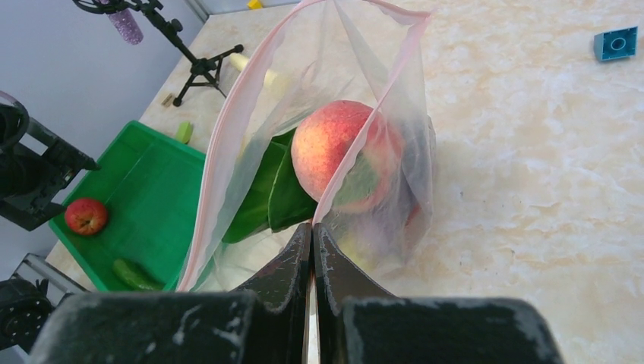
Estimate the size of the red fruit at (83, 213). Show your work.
Real span ≈ 6.7 cm
Edges: (72, 202), (100, 230)
Span in pixels = √((100 - 72)² + (230 - 202)²) = 40 px
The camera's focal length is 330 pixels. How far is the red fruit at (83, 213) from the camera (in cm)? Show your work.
Distance = focal length · real span / span in pixels = 330 · 6.7 / 40 = 55.3 cm
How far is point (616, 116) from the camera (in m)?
0.360
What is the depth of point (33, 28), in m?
0.630
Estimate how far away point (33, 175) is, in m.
0.435
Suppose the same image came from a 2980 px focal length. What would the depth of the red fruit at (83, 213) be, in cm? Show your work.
Distance = focal length · real span / span in pixels = 2980 · 6.7 / 40 = 499.1 cm
